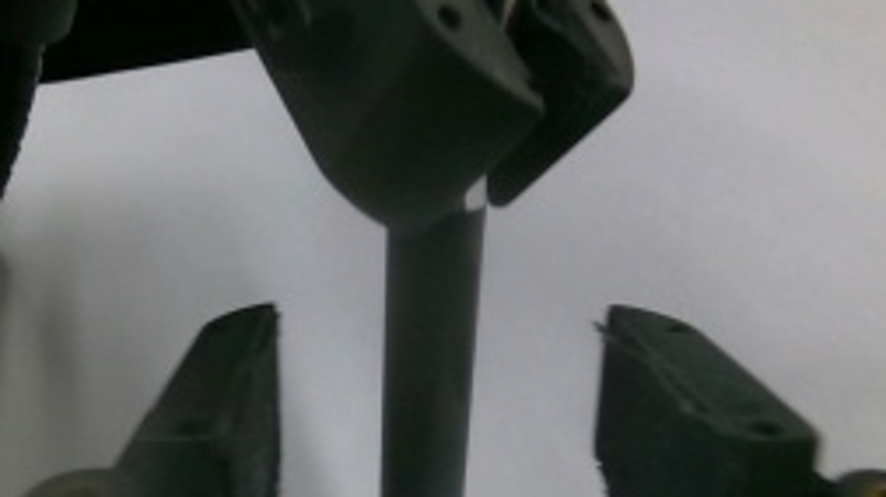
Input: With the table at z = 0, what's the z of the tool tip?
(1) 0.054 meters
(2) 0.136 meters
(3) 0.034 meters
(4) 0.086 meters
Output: 4
